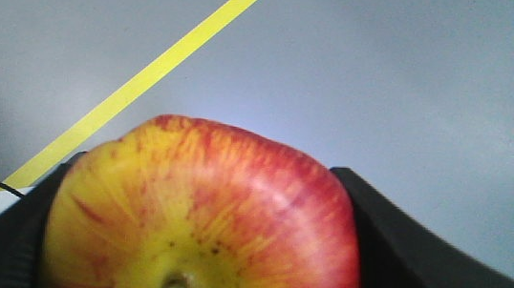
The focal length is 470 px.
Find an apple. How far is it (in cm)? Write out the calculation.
Pixel: (190, 221)
Edges: (47, 220), (353, 220)
Size in pixels = 353 - 47 = 306 px
Physical size ~ 6.1 cm
Depth = focal length * physical size / size in pixels = 470 * 6.1 / 306 = 9.4 cm
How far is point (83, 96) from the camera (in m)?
1.257
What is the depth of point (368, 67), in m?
1.218
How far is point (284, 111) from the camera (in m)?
1.191
